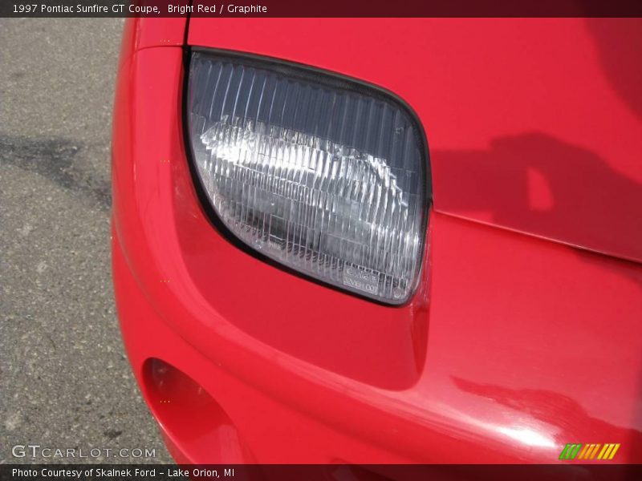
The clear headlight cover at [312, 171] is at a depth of 112.4 centimetres.
